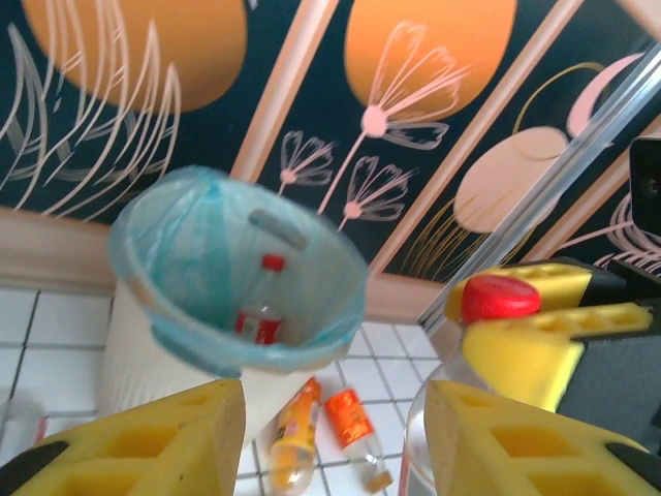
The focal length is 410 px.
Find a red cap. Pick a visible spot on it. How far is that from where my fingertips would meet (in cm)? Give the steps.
Where the fingertips would meet: at (334, 399), depth ≈ 9.4 cm
Red cap: at (492, 297), depth ≈ 16.2 cm
Forward = object depth − fingertip depth = 16.2 − 9.4 = 6.8 cm
Right of the fingertips ≈ 6.4 cm
Down from the fingertips ≈ -1.6 cm
Total distance = √(forward² + right² + down²) = √(6.8² + 6.4² + (-1.6)²) = 9.5 cm
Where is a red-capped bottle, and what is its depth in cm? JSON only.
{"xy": [258, 319], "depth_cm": 55.0}
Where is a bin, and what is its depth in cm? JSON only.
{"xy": [189, 242], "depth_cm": 51.8}
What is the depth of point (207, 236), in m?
0.534
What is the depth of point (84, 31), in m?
0.448
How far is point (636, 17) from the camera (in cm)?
65.7
